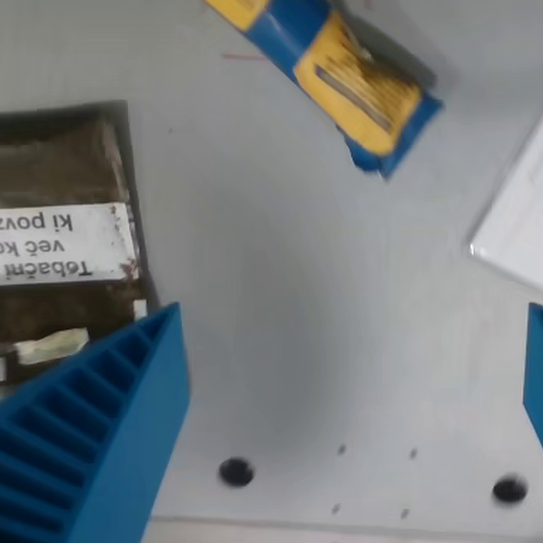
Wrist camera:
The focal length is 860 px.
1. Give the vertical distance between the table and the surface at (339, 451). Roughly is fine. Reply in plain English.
The surface at (339, 451) is 0 cm above the table.
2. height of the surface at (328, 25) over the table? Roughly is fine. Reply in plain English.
The surface at (328, 25) is 3 cm above the table.
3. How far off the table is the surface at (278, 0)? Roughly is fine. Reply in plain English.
Measured up from the table, the surface at (278, 0) is at 3 cm.
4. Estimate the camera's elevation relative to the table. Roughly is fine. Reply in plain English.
The camera is 37 cm above the table.
